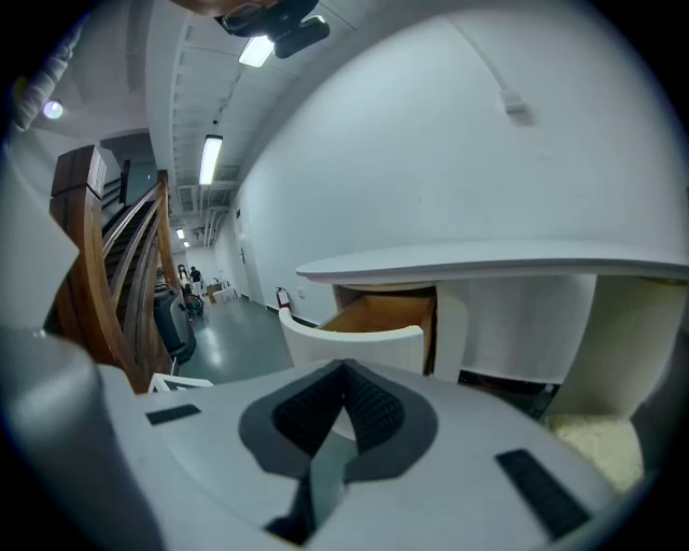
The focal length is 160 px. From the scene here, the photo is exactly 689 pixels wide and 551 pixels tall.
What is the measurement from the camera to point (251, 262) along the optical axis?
256.1cm

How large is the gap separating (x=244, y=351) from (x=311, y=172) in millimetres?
1784

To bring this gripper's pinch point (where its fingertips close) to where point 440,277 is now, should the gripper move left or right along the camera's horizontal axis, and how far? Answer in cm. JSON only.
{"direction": "right", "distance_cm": 13.1}

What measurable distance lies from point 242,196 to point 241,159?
0.641 m

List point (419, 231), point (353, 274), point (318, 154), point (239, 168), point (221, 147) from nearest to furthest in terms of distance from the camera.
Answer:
point (353, 274)
point (419, 231)
point (318, 154)
point (221, 147)
point (239, 168)

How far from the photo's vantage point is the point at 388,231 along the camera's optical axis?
2.750 ft

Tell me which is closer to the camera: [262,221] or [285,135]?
[285,135]

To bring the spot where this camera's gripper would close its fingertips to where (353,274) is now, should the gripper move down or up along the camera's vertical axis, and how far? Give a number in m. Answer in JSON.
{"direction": "up", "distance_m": 0.054}

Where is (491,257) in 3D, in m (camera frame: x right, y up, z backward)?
(0.193, 0.024, -0.175)

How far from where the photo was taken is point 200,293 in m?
5.387

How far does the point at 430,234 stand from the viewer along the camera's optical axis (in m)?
0.697

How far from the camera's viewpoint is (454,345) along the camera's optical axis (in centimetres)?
31.5

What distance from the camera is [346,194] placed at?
961mm

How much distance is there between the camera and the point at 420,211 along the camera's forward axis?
27.59 inches

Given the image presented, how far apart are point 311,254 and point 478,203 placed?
1173 mm

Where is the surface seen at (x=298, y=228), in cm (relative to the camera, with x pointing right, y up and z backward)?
(-43.4, 41.8, -138.9)

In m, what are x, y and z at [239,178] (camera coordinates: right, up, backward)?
(-1.934, 1.749, -2.347)

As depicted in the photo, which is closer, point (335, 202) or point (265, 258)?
point (335, 202)

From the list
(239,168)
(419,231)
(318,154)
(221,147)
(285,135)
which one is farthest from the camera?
(239,168)

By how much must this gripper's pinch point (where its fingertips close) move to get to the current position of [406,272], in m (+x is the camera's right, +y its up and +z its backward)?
(0.086, 0.056, -0.104)

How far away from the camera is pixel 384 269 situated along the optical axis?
220mm

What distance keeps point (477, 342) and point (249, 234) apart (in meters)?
3.009

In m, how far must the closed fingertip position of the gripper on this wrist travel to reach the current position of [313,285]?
1.353

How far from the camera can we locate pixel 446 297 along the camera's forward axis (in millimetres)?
295

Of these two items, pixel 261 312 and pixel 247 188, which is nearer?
pixel 247 188

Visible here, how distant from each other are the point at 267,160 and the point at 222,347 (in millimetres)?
2238

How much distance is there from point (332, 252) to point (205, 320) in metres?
3.169
